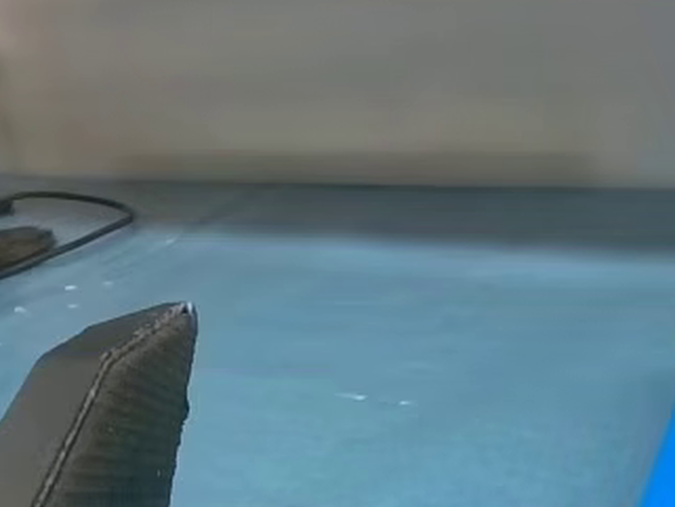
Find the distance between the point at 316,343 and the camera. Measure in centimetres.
49.8 centimetres
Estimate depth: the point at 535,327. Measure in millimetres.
476 millimetres
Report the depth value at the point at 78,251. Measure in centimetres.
72.7 centimetres
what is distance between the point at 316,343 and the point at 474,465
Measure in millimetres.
164 millimetres
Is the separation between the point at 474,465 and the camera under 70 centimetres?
Yes
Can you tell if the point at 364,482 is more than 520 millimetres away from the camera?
No
